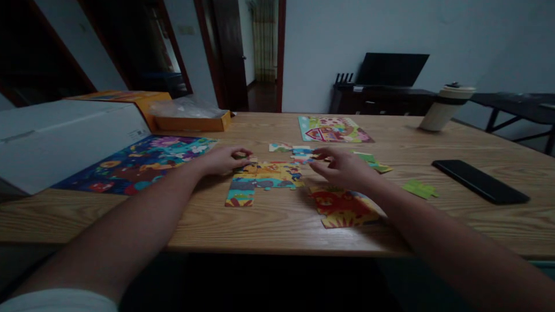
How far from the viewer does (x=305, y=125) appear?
28.70 inches

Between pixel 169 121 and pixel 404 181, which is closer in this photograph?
pixel 404 181

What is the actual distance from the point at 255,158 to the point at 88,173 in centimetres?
37.6

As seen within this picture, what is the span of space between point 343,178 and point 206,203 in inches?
9.81

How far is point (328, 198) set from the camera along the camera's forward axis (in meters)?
0.34

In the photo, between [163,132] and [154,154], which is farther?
[163,132]

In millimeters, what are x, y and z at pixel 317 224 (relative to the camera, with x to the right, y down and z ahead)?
(66, 150, 290)

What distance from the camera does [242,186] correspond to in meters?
0.38

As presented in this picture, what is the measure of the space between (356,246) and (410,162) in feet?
1.16

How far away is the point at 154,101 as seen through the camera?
0.61m

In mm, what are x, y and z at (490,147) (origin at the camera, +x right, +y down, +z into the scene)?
(691, -36, 589)

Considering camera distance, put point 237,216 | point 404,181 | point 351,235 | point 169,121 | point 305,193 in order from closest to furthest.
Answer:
point 351,235, point 237,216, point 305,193, point 404,181, point 169,121

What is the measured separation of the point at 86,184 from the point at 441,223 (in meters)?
0.63

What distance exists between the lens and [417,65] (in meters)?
2.27

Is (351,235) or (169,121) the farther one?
(169,121)

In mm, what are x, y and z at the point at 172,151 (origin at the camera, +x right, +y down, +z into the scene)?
(-288, -15, 505)

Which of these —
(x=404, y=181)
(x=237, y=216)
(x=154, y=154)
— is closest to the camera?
(x=237, y=216)

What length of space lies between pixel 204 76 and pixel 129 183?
2.56 metres

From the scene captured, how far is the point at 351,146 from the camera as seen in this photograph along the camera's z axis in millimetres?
559

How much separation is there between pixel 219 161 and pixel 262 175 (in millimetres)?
104

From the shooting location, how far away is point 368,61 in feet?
7.66

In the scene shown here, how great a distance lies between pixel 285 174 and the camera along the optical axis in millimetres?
417

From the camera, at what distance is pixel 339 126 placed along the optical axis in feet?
2.39
